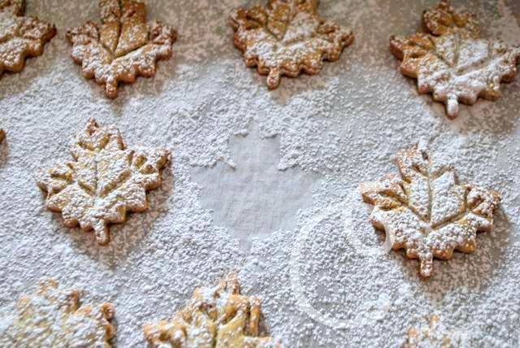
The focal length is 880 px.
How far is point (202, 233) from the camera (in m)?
0.432
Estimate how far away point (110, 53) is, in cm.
48.2
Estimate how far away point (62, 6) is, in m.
0.514
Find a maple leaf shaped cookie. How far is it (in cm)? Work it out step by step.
Location: (429, 209)
Edge pixels: (361, 184), (489, 230)
Size in the image = √((489 - 361)² + (230 - 184)²) = 136 px
Actual size ≈ 6.6 cm
Depth = focal length × actual size / size in the image = 880 × 6.6 / 136 = 42.7 cm
